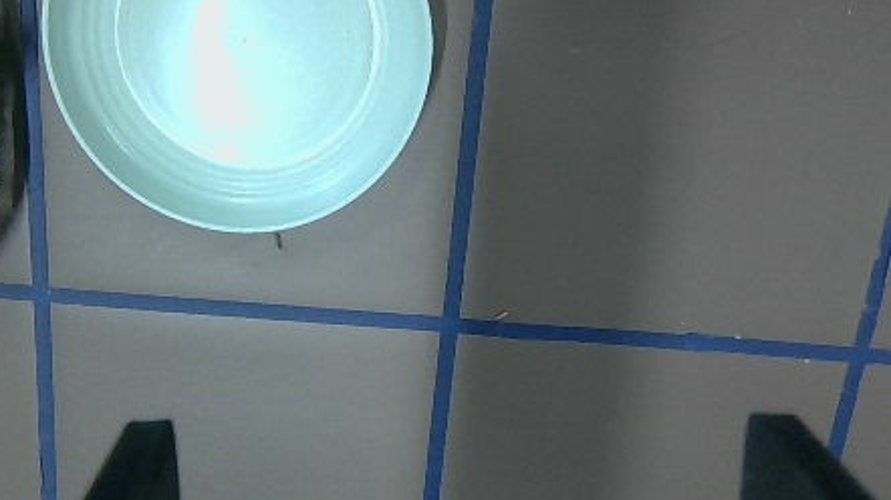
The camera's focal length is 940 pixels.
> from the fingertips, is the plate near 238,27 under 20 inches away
Yes
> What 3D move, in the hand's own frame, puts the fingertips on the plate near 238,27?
Left 3.9 inches, up 2.4 inches and forward 13.6 inches
